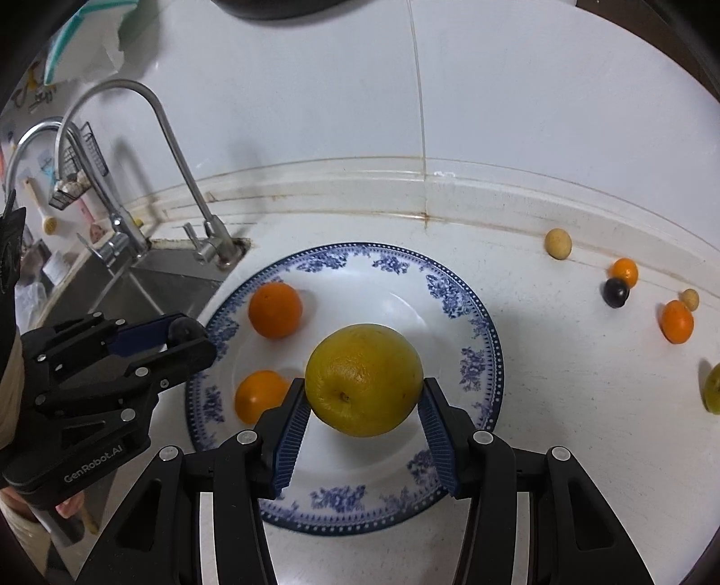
**If the tap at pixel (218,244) were picked up and set down at the yellow-green fruit at pixel (363,374), which way would it have moved across the image: left or right?**
Right.

**Is the yellow-green fruit at pixel (363,374) narrow enough for the robot's fingers, which open to 10cm? Return a boolean.**
True

**If the yellow-green fruit at pixel (363,374) is the reference, is the tap farther from the camera or closer?**
Farther.

